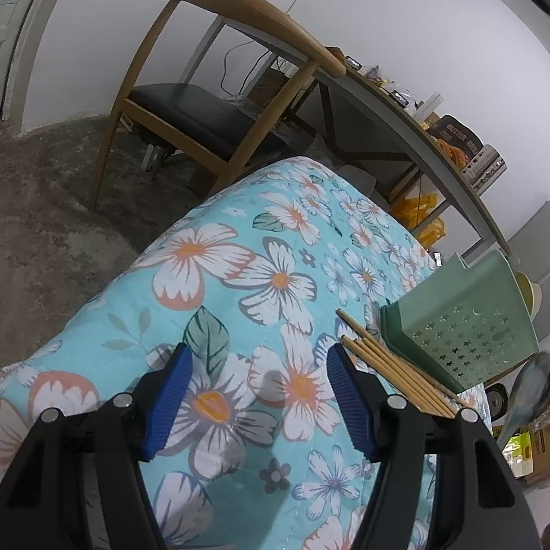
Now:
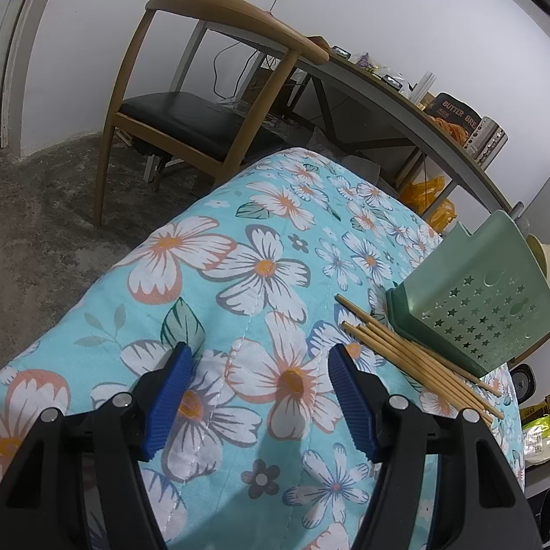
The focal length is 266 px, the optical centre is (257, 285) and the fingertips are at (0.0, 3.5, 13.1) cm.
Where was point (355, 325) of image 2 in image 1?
[352, 339]
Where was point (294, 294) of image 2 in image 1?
[304, 308]
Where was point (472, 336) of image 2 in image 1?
[455, 356]
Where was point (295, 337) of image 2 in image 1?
[303, 347]
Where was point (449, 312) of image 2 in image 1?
[438, 334]
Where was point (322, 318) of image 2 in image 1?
[325, 330]
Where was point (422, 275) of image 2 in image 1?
[416, 297]
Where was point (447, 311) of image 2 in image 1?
[436, 332]
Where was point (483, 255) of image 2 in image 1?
[476, 287]
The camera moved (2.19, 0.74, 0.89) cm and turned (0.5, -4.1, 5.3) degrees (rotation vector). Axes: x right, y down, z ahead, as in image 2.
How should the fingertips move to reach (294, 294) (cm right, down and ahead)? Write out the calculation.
Same point in image 1: (304, 308)
Lens distortion: small
Corrected for the turn = (304, 308) rotated by (-0.5, 4.1, -5.3) degrees = (326, 305)
Parallax in x = 326 − 294 = 32 px
Pixels from centre = 326 − 257 = 69 px
Depth = (focal length × move right − pixels from centre × move ahead) / parallax = (266 × 2.19 − 69 × 0.89) / 32 = (582.54 − 61.41) / 32 = 521.13 / 32 = 16.3 cm
Right of the camera = (x − centre x) × depth / focal length = (294 − 257) × 16.3 / 266 = 2.3 cm
Down from the camera = (y − centre y) × depth / focal length = (294 − 285) × 16.3 / 266 = 0.6 cm
From the fingertips = (right, down, depth) − fingertips = (2.3, 0.6, 16.3) − (0.0, 3.5, 13.1) = (2.3, -2.9, 3.2) cm
Would closing now pinch that exact spot? no
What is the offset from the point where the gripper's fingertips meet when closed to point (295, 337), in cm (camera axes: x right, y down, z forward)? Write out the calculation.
Same point in image 1: (303, 347)
Lens distortion: small
Corrected for the turn = (303, 347) rotated by (-0.5, 4.1, -5.3) degrees = (329, 345)
Parallax in x = 329 − 295 = 34 px
Pixels from centre = 329 − 257 = 72 px
Depth = (focal length × move right − pixels from centre × move ahead) / parallax = (266 × 2.19 − 72 × 0.89) / 34 = (582.54 − 64.08) / 34 = 518.46 / 34 = 15.2 cm
Right of the camera = (x − centre x) × depth / focal length = (295 − 257) × 15.2 / 266 = 2.2 cm
Down from the camera = (y − centre y) × depth / focal length = (337 − 285) × 15.2 / 266 = 3.0 cm
From the fingertips = (right, down, depth) − fingertips = (2.2, 3.0, 15.2) − (0.0, 3.5, 13.1) = (2.2, -0.5, 2.1) cm
Would closing now pinch that exact spot? no
